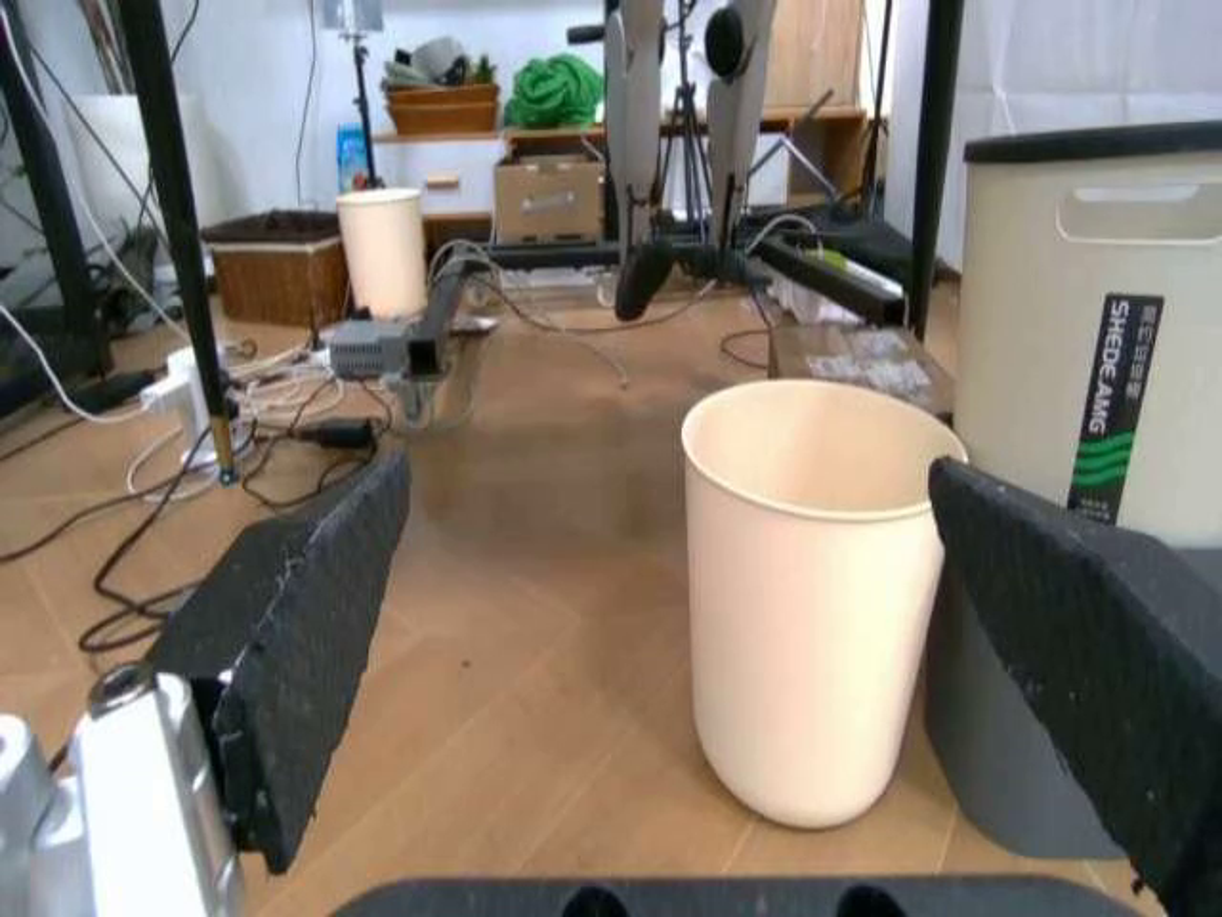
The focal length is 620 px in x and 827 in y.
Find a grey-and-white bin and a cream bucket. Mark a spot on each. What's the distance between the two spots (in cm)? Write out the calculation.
Grey-and-white bin: at (1096, 480), depth ≈ 41.6 cm
Cream bucket: at (810, 595), depth ≈ 45.1 cm
Gap in the image plane ≈ 19.5 cm
Depth gap = 45.1 - 41.6 = 3.5 cm
Straight-line distance = √(gap in the image plane² + depth gap²) = √(19.5² + 3.5²) = 19.8 cm
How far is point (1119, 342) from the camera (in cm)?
38.7
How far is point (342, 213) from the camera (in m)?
1.786
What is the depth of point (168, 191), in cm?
90.4
